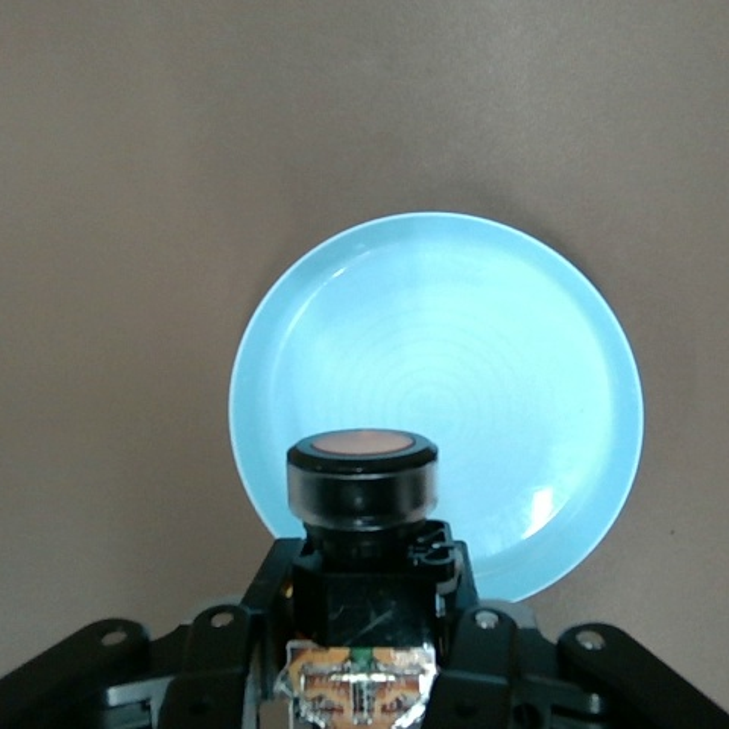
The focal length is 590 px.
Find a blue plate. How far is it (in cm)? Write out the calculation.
Position in the image: (439, 388)
Endpoints: (241, 340), (640, 449)
Apparent size = √((640 - 241)² + (449 - 340)²) = 414 px
Real size ≈ 18.5 cm
Depth = focal length · real size / apparent size = 590 · 18.5 / 414 = 26.4 cm
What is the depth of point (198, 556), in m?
0.312
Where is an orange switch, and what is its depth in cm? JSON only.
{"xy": [363, 476], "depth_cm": 12.8}
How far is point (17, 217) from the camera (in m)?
0.292
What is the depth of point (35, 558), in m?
0.323
